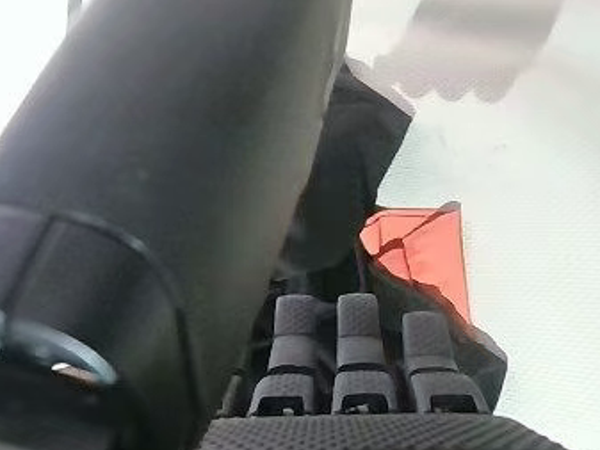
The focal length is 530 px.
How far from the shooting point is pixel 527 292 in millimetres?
377

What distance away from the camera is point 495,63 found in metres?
0.473

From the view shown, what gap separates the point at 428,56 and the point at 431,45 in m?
0.012

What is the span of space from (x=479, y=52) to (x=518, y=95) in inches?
2.29

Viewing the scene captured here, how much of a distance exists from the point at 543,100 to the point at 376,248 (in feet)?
0.568

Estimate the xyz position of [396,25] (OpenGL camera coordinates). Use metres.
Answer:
(0.087, 0.181, -0.517)

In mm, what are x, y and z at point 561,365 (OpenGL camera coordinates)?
(170, -92, -354)

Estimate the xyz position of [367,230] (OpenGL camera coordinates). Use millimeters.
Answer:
(53, -4, -422)

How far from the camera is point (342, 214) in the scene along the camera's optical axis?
0.424m

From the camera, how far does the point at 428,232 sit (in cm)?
41.2

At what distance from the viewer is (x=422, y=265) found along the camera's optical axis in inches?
15.87

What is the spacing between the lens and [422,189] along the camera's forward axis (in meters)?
0.435

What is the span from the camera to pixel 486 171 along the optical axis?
424 mm

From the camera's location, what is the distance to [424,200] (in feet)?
1.414

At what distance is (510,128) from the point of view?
43.6 cm

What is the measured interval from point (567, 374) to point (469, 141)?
7.49 inches
